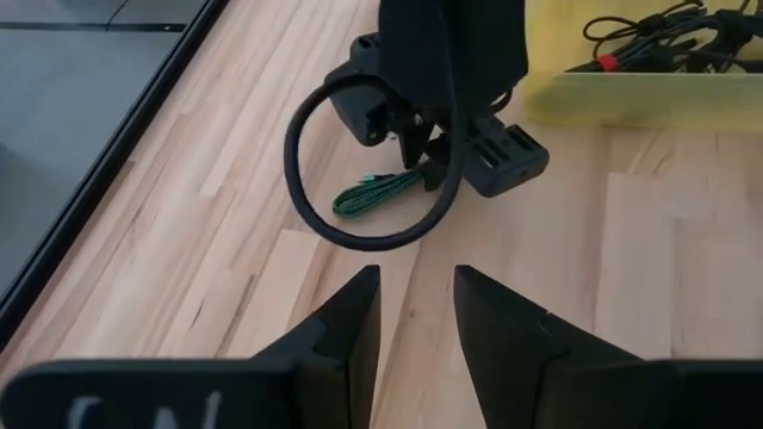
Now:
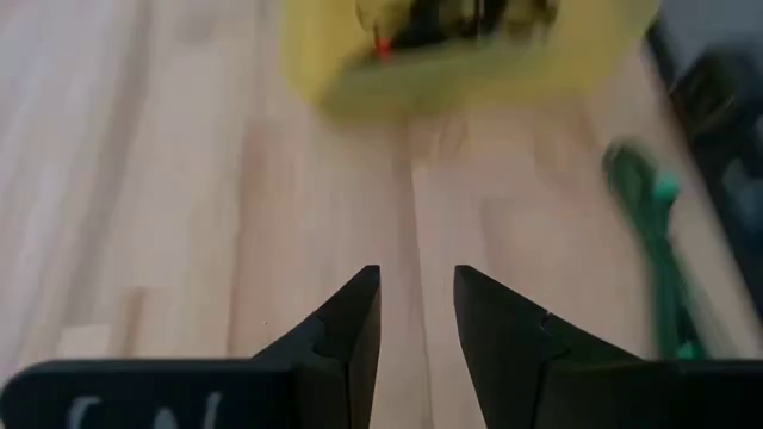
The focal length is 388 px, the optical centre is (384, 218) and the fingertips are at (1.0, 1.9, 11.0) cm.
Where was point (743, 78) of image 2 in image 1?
out of view
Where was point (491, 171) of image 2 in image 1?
[693, 194]
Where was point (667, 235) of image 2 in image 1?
out of view
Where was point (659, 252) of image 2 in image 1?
out of view
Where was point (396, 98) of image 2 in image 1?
[603, 108]
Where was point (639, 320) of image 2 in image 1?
out of view
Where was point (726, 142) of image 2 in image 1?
out of view
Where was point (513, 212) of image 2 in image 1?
[705, 235]
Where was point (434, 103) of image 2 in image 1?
[641, 118]
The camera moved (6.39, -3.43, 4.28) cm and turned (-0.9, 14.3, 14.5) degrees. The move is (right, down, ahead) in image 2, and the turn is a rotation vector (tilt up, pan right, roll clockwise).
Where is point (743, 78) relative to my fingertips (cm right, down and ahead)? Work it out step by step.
Match in image 1: out of view, so can't triangulate
Depth ≈ 23.4 cm
Right of the camera ≈ 21.9 cm
Down from the camera ≈ -8.6 cm
From the fingertips = (right, down, depth) - fingertips = (21.9, -8.6, 23.4) - (1.0, 1.9, 11.0) = (20.9, -10.5, 12.4) cm
Between the fingers? no
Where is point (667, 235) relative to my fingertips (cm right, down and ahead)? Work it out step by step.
Match in image 1: out of view, so can't triangulate
Depth ≈ 24.9 cm
Right of the camera ≈ 18.4 cm
Down from the camera ≈ 1.1 cm
From the fingertips = (right, down, depth) - fingertips = (18.4, 1.1, 24.9) - (1.0, 1.9, 11.0) = (17.4, -0.8, 13.9) cm
Between the fingers? no
